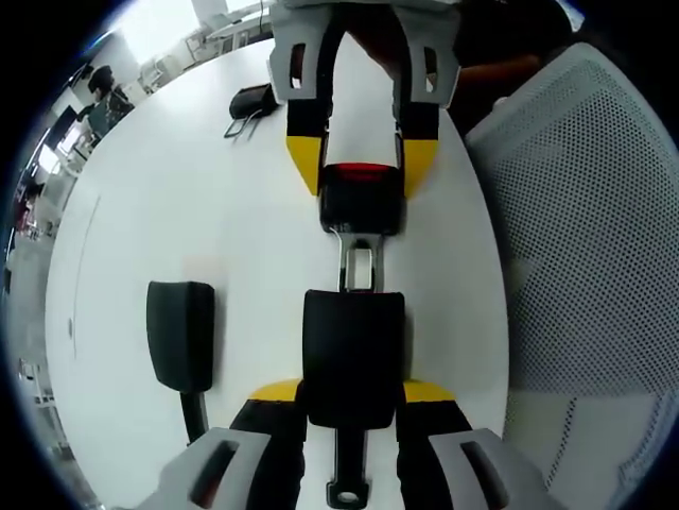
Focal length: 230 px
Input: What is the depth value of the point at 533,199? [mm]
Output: 124
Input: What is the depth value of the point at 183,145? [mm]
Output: 179
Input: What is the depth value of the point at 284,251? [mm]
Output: 141
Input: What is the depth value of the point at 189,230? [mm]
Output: 148
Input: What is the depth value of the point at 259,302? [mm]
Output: 133
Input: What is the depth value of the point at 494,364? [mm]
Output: 119
